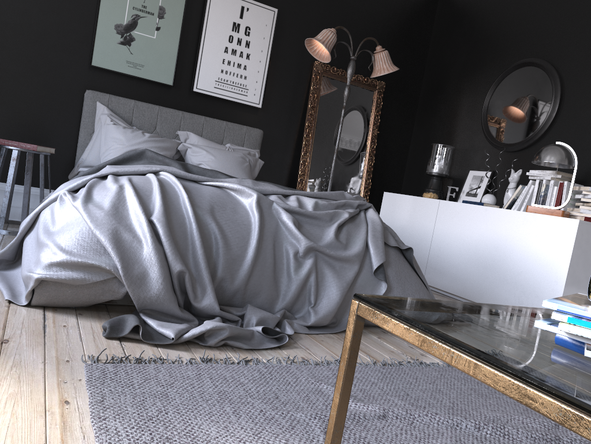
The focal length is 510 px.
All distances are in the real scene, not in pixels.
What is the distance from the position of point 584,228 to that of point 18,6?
500 cm

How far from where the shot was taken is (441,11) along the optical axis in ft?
20.8

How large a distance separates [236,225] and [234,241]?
102 mm

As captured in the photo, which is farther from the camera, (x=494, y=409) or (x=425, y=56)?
(x=425, y=56)

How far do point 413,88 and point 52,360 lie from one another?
567cm

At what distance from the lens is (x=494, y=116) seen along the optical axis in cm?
534

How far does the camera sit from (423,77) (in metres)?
6.48

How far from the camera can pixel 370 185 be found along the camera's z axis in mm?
6194

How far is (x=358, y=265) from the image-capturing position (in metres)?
2.96

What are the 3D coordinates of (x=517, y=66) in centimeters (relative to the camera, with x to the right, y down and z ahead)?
(223, -166, 513)

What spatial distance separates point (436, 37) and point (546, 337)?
6207mm

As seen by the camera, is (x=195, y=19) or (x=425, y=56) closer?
(x=195, y=19)

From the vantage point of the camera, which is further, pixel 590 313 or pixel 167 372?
pixel 167 372

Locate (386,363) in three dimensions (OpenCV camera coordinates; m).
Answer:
(0.43, 0.62, 2.44)

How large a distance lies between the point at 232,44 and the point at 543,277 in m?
3.70

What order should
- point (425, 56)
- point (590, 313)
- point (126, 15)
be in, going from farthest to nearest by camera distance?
point (425, 56), point (126, 15), point (590, 313)

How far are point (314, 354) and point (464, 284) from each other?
104 inches

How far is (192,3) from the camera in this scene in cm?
511

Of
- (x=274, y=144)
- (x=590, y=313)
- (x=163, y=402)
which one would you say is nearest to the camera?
(x=590, y=313)

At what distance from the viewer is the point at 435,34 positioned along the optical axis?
251 inches

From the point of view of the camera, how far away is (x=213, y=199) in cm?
279

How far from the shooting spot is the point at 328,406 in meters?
1.81

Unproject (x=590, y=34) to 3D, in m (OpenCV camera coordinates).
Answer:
(2.61, -1.74, 4.53)
